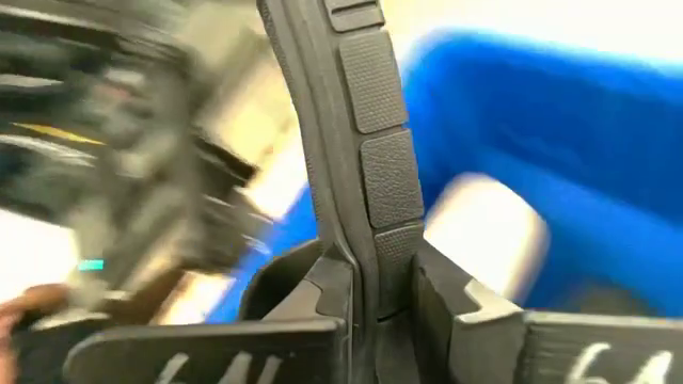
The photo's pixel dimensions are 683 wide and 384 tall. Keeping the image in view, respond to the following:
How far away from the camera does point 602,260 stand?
1.092ft

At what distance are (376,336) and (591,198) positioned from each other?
36.4 centimetres

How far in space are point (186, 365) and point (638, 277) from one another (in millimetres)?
401

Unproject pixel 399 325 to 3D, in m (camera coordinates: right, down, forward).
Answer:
(0.014, 0.036, 0.094)

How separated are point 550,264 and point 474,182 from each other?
0.414ft

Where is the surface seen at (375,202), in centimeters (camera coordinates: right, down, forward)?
(0.7, 0.3, 8.7)

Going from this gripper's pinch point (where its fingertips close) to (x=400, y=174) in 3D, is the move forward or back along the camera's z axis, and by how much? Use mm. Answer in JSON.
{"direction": "back", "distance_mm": 21}

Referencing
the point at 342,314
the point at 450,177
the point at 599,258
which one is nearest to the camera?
the point at 342,314

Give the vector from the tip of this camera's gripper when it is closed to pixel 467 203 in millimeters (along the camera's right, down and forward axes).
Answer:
(98, -8, 208)

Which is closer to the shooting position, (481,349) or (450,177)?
(481,349)

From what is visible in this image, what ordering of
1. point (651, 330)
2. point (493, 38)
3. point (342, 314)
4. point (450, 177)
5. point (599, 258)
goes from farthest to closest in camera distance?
point (450, 177) > point (599, 258) > point (493, 38) > point (342, 314) > point (651, 330)

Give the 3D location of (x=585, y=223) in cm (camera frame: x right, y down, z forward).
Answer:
(24.3, 3.2, 35.5)

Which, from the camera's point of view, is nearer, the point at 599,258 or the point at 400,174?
the point at 400,174

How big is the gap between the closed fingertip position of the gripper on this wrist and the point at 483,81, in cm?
29.0

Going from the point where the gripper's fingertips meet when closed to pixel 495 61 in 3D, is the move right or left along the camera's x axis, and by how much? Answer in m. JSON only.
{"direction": "right", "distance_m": 0.117}

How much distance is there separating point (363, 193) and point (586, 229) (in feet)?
1.174

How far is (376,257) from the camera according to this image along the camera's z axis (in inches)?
3.50

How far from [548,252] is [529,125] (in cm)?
13.2

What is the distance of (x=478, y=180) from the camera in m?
0.318

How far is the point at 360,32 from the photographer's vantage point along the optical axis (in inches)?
3.30

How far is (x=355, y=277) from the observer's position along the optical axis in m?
0.088

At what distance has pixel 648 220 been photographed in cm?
33.1

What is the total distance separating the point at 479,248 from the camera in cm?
30.2

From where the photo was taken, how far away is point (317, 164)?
8.8 cm

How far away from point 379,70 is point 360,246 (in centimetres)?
4.4

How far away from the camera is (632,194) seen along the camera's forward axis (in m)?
0.328

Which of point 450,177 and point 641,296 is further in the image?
point 450,177
